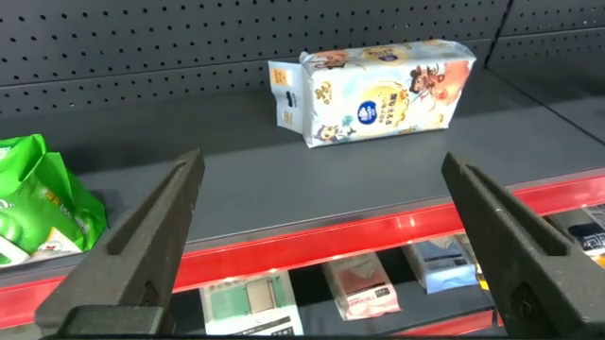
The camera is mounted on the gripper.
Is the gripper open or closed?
The gripper is open.
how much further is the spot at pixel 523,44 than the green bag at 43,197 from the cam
13 inches
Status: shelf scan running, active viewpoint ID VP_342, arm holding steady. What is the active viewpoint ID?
The active viewpoint ID is VP_342.
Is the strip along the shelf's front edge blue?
No, the strip along the shelf's front edge is red.
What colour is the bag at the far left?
The bag at the far left is green.
